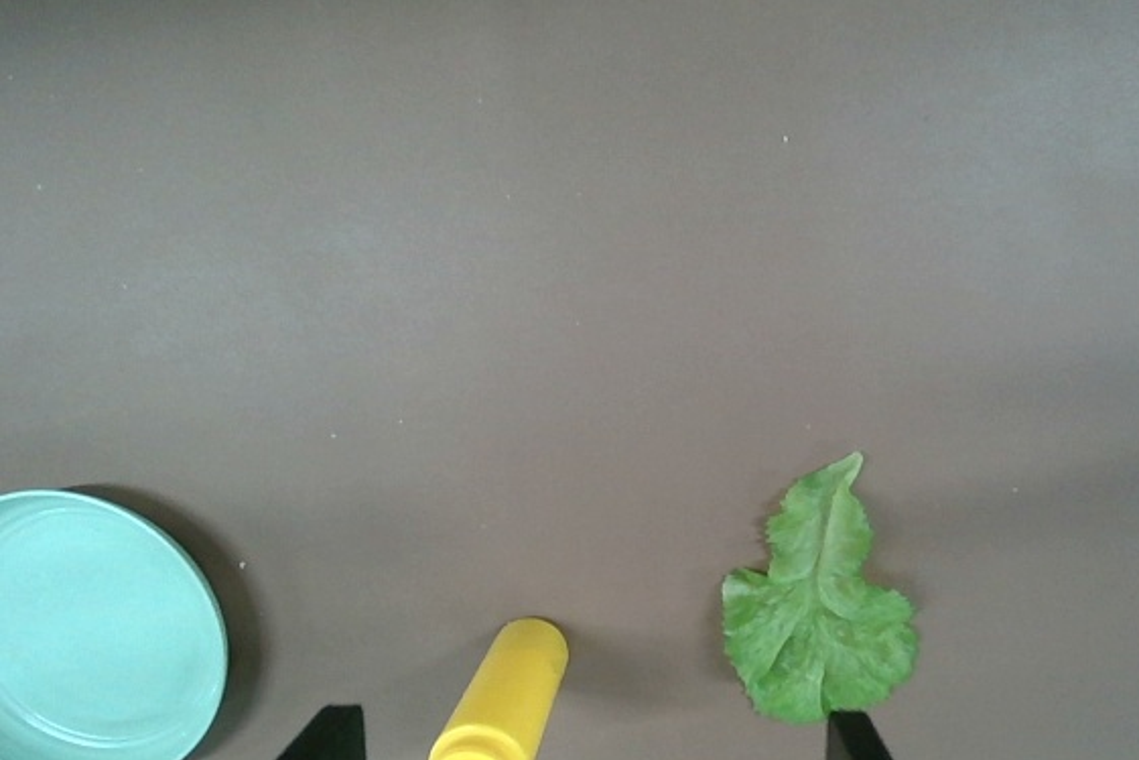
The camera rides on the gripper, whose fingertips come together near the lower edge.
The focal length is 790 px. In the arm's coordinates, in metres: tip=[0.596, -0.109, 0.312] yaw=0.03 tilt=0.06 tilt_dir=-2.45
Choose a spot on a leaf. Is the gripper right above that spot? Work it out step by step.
Leaf: pixel (819, 641)
Spot straight below the gripper: (656, 462)
Error right in the image ≈ 0.098 m
Error up in the image ≈ -0.110 m
Image right, in the arm's axes = (cos(yaw), sin(yaw)) = (cos(0.03), sin(0.03)) = (1.000, 0.030)
Image up, in the arm's axes = (-sin(yaw), cos(yaw)) = (-0.030, 1.000)
Move = error right · image right + error up · image up = 0.098 · (1.000, 0.030) + (-0.110) · (-0.030, 1.000) = (0.101, -0.107) m
Goal = tip + move = (0.596, -0.109) + (0.101, -0.107) = (0.697, -0.216) m
Length of the move = √(0.101² + (-0.107)²) = 0.147 m
Lined up (within 0.02 m)? 0.147 ≥ 0.02, so no
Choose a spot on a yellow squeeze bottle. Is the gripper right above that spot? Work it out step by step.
Yellow squeeze bottle: pixel (484, 752)
Spot straight below the gripper: (656, 462)
Error right in the image ≈ -0.074 m
Error up in the image ≈ -0.107 m
Image right, in the arm's axes = (cos(yaw), sin(yaw)) = (cos(0.03), sin(0.03)) = (1.000, 0.030)
Image up, in the arm's axes = (-sin(yaw), cos(yaw)) = (-0.030, 1.000)
Move = error right · image right + error up · image up = -0.074 · (1.000, 0.030) + (-0.107) · (-0.030, 1.000) = (-0.071, -0.109) m
Goal = tip + move = (0.596, -0.109) + (-0.071, -0.109) = (0.525, -0.218) m
Length of the move = √((-0.071)² + (-0.109)²) = 0.130 m
Lined up (within 0.02 m)? 0.130 ≥ 0.02, so no
